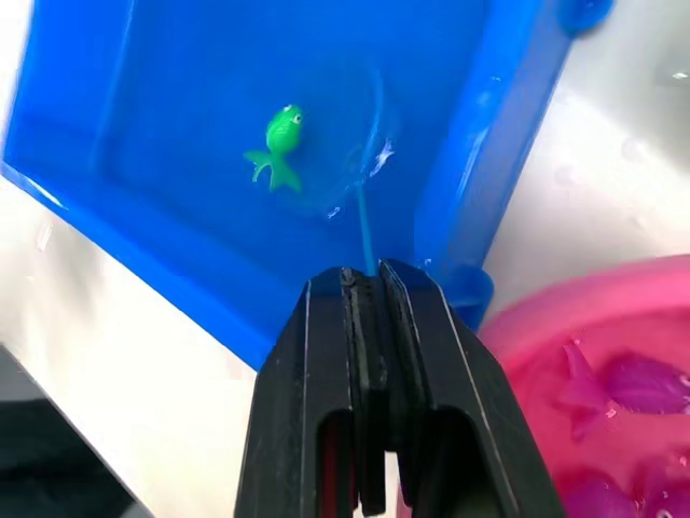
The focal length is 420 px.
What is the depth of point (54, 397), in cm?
37.9
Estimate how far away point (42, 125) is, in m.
0.23
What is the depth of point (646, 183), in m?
0.14
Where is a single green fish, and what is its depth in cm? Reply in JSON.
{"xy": [277, 141], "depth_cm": 17.6}
